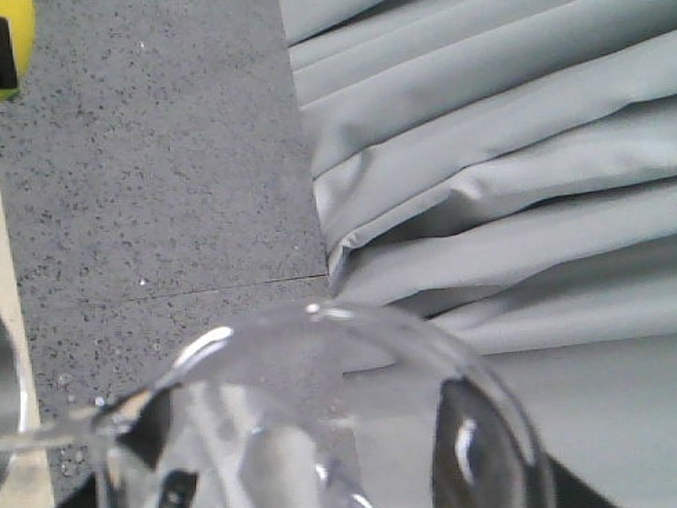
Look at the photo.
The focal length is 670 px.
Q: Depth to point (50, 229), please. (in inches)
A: 12.7
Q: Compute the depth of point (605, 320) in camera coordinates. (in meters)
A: 0.475
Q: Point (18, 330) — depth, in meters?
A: 0.274
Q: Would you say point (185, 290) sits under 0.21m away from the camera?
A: No
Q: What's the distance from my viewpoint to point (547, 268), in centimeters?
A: 50.7
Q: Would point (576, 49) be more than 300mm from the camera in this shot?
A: Yes
